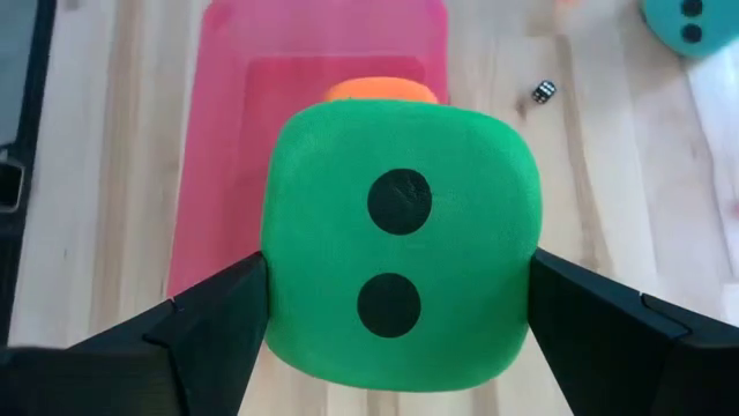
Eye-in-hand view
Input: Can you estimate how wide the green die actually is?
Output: The green die: about 0.070 meters.
